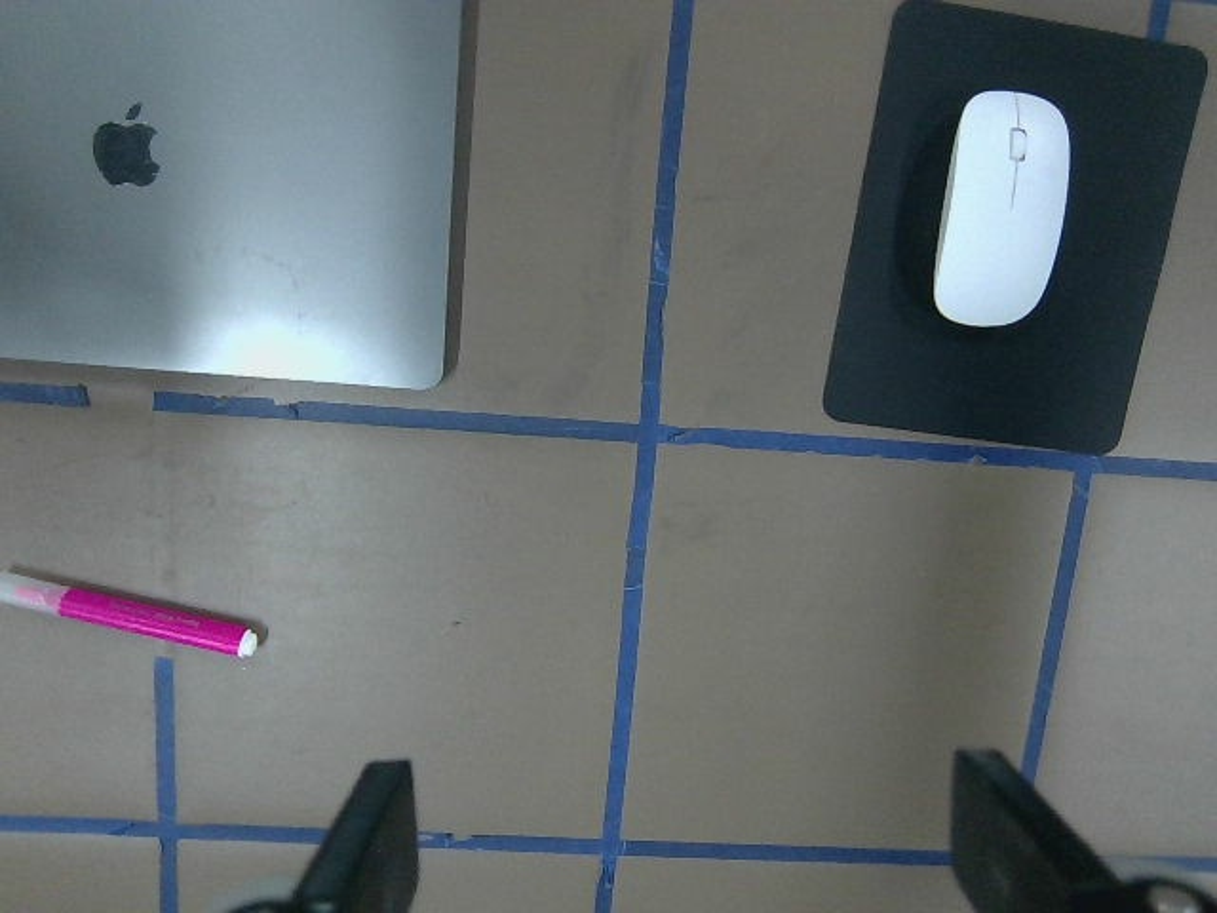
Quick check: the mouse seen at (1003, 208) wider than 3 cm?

Yes.

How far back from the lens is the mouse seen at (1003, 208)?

~0.424 m.

